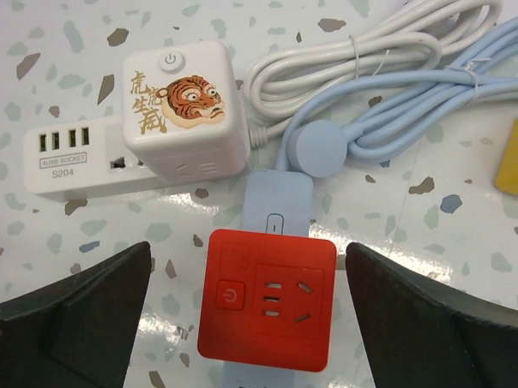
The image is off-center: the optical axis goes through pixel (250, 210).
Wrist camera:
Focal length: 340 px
How would the fingertips need to move, in millimetres along the camera axes x right, y up, z backward, to reach the red plug adapter? Give x, y, z.
[10, -17, -3]
